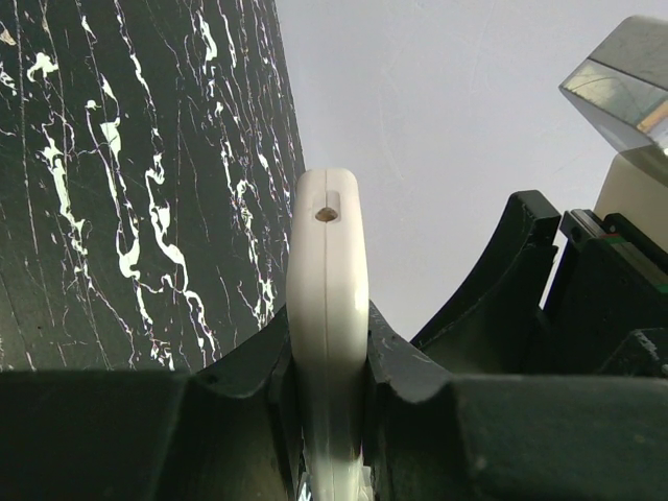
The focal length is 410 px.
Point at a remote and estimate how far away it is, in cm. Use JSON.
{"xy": [327, 303], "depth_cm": 7.8}
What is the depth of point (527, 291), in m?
0.159
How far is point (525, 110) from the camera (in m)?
0.636
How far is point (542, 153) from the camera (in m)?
0.647
